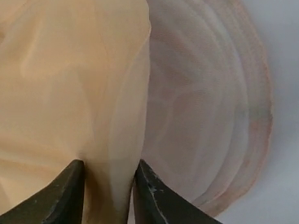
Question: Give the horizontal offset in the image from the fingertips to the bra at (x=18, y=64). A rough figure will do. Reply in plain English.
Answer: Measured left/right from the fingertips, the bra at (x=18, y=64) sits 2 in to the left.

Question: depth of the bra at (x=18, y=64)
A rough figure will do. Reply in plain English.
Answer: The camera sees the bra at (x=18, y=64) at a depth of 7 in.

